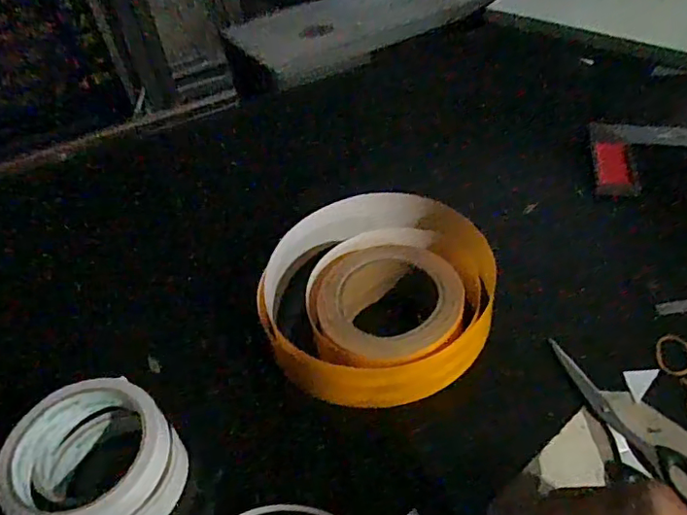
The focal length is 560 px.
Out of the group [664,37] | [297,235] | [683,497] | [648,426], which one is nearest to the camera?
[683,497]

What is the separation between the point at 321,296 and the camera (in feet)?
1.444

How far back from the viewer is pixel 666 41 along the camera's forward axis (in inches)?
34.50

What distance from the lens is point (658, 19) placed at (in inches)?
35.07

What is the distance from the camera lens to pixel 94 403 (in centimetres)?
39.2

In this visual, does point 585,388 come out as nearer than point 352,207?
Yes

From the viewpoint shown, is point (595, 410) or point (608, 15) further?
point (608, 15)

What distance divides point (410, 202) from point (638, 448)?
0.903ft

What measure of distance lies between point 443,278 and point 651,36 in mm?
739

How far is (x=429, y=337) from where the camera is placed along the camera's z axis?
0.417 meters

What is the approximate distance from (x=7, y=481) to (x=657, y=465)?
41.1 centimetres

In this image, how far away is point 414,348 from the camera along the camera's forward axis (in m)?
0.414

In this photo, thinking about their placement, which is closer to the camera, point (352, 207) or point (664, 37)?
point (352, 207)

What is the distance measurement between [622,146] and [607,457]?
36.3cm

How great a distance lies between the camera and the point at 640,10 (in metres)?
0.916

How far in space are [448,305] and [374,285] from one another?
6.9 cm

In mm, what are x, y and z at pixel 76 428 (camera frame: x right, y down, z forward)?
(-189, 121, 408)

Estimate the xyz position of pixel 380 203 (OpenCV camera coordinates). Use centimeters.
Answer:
(3.5, -5.1, 52.7)

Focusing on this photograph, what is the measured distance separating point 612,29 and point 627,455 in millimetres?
837

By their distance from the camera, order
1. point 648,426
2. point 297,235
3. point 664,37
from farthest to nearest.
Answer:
point 664,37
point 297,235
point 648,426

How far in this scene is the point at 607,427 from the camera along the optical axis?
388 millimetres

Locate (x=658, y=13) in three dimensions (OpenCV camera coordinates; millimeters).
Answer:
(520, -404, 892)

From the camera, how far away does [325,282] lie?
1.476 feet
